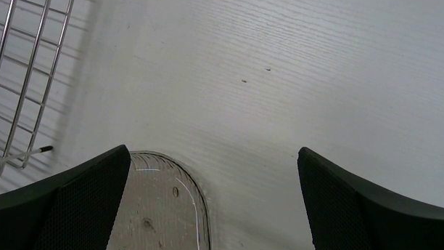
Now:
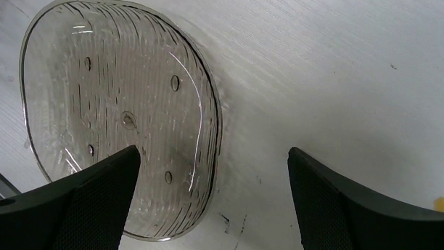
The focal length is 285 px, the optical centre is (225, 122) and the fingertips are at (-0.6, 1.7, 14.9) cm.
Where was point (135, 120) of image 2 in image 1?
[152, 223]
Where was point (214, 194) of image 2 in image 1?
out of view
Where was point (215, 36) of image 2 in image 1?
[195, 159]
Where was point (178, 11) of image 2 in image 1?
[171, 149]
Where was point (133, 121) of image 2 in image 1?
[150, 224]
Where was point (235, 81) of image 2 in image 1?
[211, 182]
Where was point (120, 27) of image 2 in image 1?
[136, 165]
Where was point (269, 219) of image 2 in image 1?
out of view
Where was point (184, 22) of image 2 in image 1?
[176, 155]
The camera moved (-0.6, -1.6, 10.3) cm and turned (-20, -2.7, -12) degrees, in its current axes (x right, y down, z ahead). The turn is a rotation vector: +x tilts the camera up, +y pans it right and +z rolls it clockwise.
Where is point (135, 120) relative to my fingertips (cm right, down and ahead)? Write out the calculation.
In image 1: (152, 223)
Lens distortion: small
Without the rotation = (152, 223) rotated by (20, 2.7, 12) degrees = (161, 105)
Disparity in x = 161 - 135 = 26 px
Pixels from centre = 161 - 225 = -64 px
Depth = (focal length × move right - pixels from centre × move ahead) / disparity = (285 × (-0.6) - (-64) × 10.3) / 26 = (-171 - (-659.2)) / 26 = 488.2 / 26 = 18.8 cm
Right of the camera = (x - centre x) × depth / focal length = (135 - 225) × 18.8 / 285 = -5.9 cm
Down from the camera = (y - centre y) × depth / focal length = (120 - 122) × 18.8 / 285 = -0.1 cm
Offset = (right, down, depth) - fingertips = (-5.9, -0.1, 18.8) - (-0.6, 1.7, 14.9) = (-5.3, -1.8, 3.9) cm
Between the fingers? no
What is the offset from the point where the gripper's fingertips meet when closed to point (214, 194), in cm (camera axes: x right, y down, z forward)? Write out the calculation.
In image 1: out of view, so can't triangulate
Estimated depth ≈ 17.8 cm
Right of the camera = (x - centre x) × depth / focal length = (214 - 225) × 17.8 / 285 = -0.7 cm
Down from the camera = (y - centre y) × depth / focal length = (194 - 122) × 17.8 / 285 = 4.5 cm
Offset = (right, down, depth) - fingertips = (-0.7, 4.5, 17.8) - (-0.6, 1.7, 14.9) = (-0.1, 2.8, 2.9) cm
Between the fingers? no
